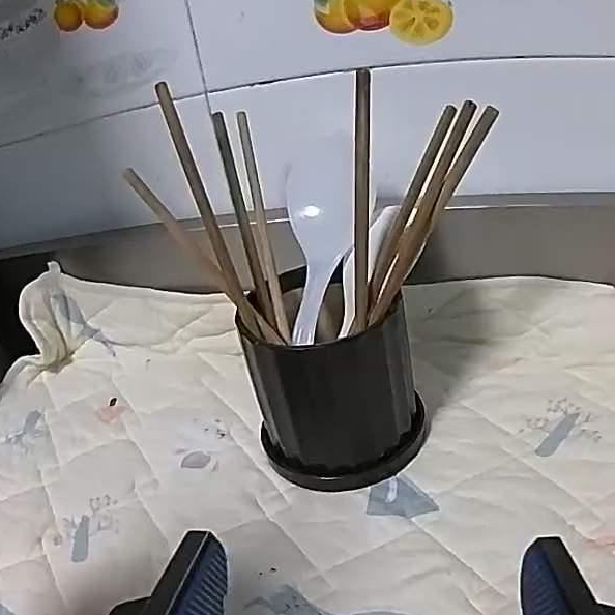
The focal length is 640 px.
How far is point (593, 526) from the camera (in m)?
0.348
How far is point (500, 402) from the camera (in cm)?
44.8
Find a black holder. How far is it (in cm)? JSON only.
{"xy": [346, 419], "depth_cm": 37.7}
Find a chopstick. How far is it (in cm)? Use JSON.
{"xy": [225, 284], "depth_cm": 37.9}
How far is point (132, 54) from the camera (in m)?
0.445
